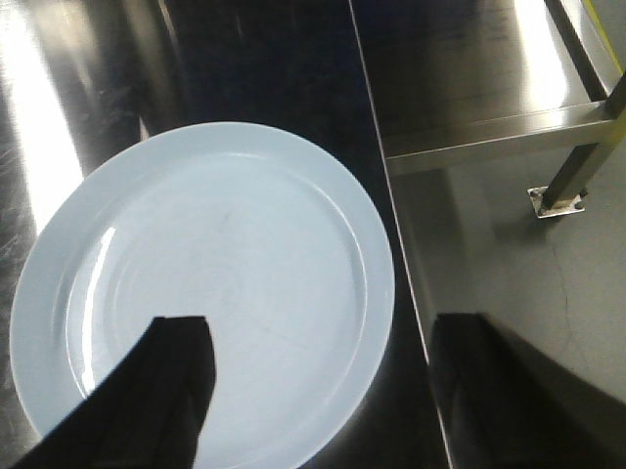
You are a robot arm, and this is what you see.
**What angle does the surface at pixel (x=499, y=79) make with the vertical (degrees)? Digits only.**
86

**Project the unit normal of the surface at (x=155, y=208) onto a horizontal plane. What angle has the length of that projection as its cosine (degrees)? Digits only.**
85

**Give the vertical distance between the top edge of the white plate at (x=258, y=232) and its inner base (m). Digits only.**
0.02

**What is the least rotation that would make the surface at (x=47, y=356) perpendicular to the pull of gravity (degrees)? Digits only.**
49

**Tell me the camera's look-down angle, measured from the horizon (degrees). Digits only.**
66

